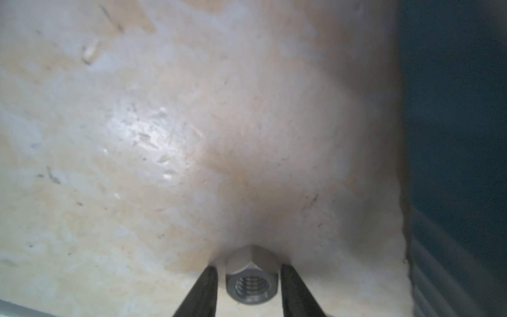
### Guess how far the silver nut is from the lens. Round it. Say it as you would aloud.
Four inches.

